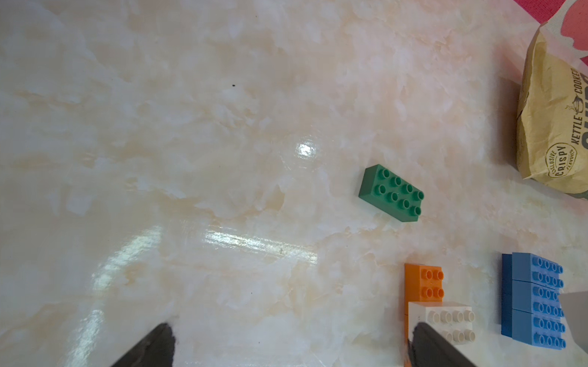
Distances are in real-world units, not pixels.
Question: The spot at pixel column 334, row 173 and the spot at pixel column 565, row 205: distance? Tell me briefly.
Answer: The distance is about 46.2 cm.

Question: Estimate how far from the lens the spot at pixel column 144, row 13 is. Tell me briefly.
Answer: That's 19.9 cm.

Question: The spot at pixel column 481, row 327 and the spot at pixel column 141, row 21: which is further from the camera? Tell me briefly.
Answer: The spot at pixel column 481, row 327, by depth.

Question: Depth of the spot at pixel column 334, row 173 from the viewer? Tell me briefly.
Answer: It's about 24.6 cm away.

Question: Which is closer: the spot at pixel column 565, row 205, the spot at pixel column 332, row 191? Tell me briefly.
Answer: It's the spot at pixel column 332, row 191.

